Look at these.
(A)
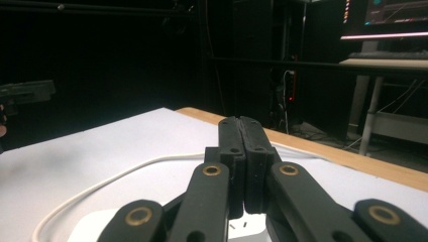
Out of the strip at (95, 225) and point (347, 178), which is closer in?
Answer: The strip at (95, 225).
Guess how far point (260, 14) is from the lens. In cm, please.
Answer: 155.1 cm.
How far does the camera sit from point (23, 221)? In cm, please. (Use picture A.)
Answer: 28.3 cm.
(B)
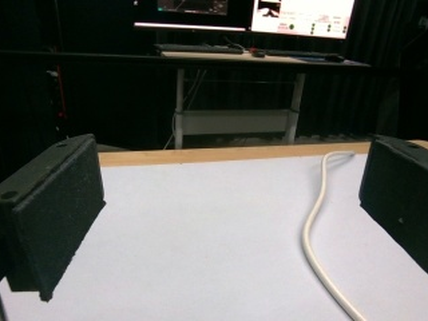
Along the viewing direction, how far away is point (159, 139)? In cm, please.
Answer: 217.9 cm.
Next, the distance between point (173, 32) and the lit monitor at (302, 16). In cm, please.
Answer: 74.7 cm.
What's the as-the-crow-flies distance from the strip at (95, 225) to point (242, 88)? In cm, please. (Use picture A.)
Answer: 159.3 cm.
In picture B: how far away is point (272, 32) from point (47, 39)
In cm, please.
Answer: 114.6 cm.
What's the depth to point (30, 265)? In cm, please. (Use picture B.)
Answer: 6.6 cm.
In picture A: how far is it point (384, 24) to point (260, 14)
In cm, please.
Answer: 75.0 cm.
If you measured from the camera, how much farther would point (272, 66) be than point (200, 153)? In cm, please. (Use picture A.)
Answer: 77.8 cm.
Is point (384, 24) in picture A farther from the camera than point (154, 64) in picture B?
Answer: Yep.
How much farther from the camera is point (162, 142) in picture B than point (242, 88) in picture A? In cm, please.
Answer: 44.8 cm.
